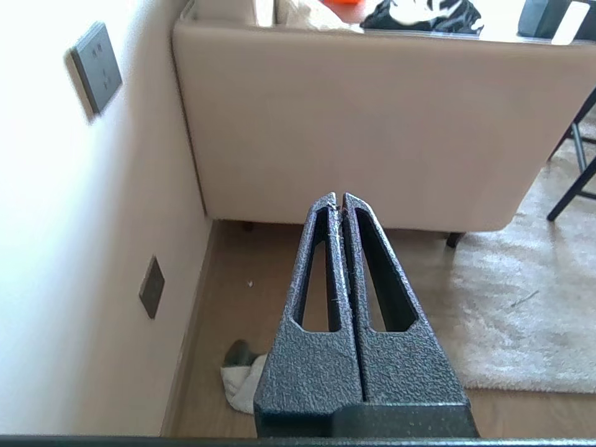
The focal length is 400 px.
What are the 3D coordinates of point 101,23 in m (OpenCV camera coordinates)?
(-0.237, -0.242, 0.494)

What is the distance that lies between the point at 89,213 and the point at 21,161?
13.2 centimetres

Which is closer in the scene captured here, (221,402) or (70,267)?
(70,267)

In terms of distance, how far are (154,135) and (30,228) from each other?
1.141 feet

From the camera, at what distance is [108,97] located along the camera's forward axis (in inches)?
20.37

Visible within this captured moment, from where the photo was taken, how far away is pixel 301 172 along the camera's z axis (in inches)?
38.45

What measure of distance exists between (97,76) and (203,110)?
385 mm

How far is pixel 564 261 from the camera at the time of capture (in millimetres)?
1236

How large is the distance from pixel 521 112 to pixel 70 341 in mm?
893

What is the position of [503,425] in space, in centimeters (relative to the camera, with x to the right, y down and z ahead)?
(47.7, 46.9, 91.9)

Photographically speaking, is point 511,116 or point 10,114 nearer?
point 10,114

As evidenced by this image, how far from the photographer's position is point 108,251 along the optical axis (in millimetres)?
552

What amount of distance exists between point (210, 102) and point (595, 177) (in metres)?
1.467

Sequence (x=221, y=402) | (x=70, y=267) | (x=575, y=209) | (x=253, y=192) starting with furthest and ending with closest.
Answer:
1. (x=575, y=209)
2. (x=253, y=192)
3. (x=221, y=402)
4. (x=70, y=267)

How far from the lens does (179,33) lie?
74.9 centimetres

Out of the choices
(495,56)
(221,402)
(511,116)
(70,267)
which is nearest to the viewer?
(70,267)

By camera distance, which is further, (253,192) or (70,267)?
(253,192)

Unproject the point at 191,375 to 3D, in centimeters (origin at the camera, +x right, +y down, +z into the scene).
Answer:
(-25.6, 36.6, 96.9)

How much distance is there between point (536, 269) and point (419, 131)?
2.169 ft

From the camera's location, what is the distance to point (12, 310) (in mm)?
368

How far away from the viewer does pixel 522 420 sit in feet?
3.038

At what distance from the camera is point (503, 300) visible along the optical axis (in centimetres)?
113.4

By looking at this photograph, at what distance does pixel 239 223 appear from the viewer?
1.299 meters
